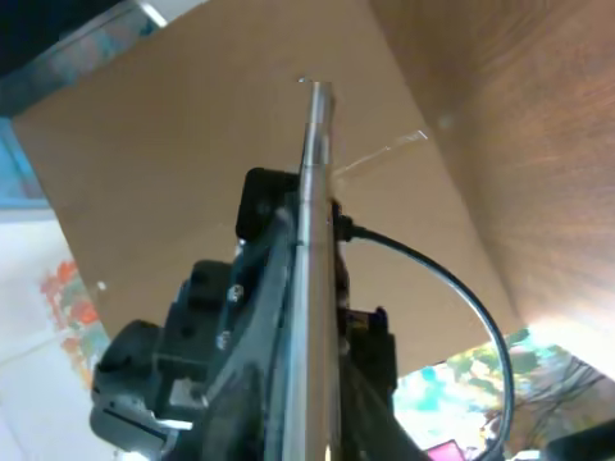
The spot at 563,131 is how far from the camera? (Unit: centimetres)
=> around 36.3 cm
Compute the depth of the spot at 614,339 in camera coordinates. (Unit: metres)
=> around 0.453 m
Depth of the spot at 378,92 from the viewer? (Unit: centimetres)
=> around 77.3 cm
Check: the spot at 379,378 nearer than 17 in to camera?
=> yep
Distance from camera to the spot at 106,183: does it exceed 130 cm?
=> nope
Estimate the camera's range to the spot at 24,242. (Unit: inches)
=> around 80.1 in
